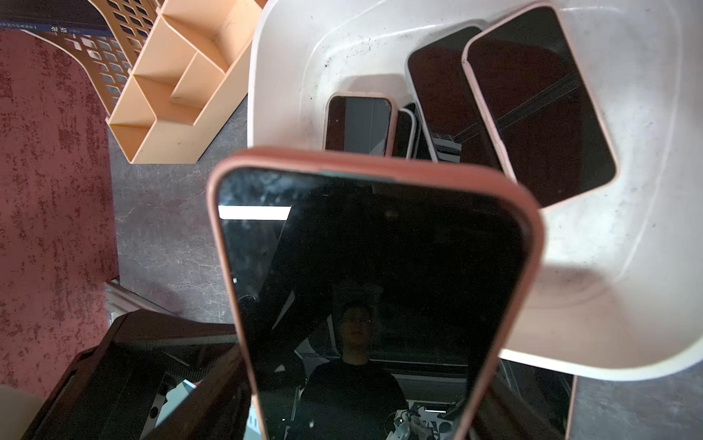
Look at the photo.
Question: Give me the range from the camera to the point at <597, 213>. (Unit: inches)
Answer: 8.4 in

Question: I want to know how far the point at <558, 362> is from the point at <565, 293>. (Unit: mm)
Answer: 77 mm

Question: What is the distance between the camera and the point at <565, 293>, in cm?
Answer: 22.5 cm

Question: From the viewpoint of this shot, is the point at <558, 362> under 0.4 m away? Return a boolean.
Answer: true

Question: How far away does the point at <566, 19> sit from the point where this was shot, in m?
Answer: 0.200 m

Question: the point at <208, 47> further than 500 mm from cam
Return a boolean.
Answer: false

